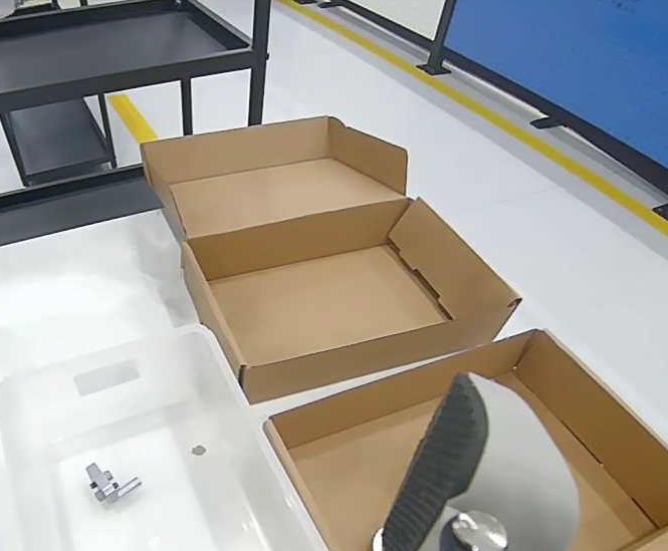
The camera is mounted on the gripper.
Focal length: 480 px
How far is point column 533, row 291 located from point column 615, row 169? (Unit: m) Roughly is fine. Leave out the unit. 1.0
Depth reading at point column 615, row 169? (Unit: m) Roughly is fine. Leave out the unit. 2.3
Need to know the nearer one: point column 524, row 193 or point column 152, row 407. point column 152, row 407
Need to know how much deeper point column 648, row 99 is than point column 107, row 369. (Unit: m) Roughly is fine. Leave out the unit. 1.7
Point column 533, row 291 and point column 21, row 461: which one is nearer to the camera? point column 21, row 461
Say how far point column 648, row 99 is from point column 524, row 193. (Unit: m) Roughly is fine. Leave out the unit. 0.6
What is the direct line distance between point column 107, row 369 and point column 21, row 461? (Unit: m) Roughly is fine. Leave out the unit. 0.1
